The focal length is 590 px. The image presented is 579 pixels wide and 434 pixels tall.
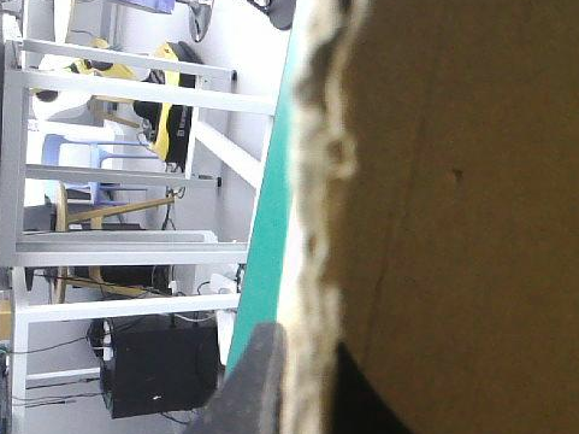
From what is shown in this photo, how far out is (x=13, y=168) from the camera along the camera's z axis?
5.096 feet

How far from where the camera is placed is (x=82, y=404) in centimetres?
266.9

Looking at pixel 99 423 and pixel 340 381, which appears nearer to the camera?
pixel 340 381

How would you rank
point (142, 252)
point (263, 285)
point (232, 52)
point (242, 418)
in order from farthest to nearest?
point (232, 52)
point (142, 252)
point (263, 285)
point (242, 418)

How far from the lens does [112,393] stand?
2.261 m

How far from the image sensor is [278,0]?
2256 mm

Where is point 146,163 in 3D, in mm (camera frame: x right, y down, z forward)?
(-852, -320, 3550)

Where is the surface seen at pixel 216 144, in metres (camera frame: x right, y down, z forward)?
(-0.326, -0.324, 2.639)

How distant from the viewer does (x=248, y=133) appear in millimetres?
2471

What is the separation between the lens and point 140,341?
88.61 inches

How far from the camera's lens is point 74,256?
1812mm

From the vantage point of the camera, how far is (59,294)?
9.043 ft

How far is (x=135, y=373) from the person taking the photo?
2.272 m

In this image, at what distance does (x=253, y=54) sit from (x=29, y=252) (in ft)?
4.151

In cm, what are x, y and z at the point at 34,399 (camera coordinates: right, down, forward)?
(-109.7, 78.6, 261.0)

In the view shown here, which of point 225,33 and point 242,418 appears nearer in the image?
point 242,418

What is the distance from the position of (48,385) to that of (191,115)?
1.372m

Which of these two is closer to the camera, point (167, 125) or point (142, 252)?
point (142, 252)

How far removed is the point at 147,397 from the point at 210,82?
1.406 metres

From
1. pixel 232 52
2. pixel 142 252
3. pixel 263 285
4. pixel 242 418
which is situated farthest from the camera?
pixel 232 52

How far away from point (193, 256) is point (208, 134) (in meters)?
0.828

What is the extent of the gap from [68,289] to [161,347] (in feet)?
2.678

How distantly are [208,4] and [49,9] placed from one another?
0.833 meters
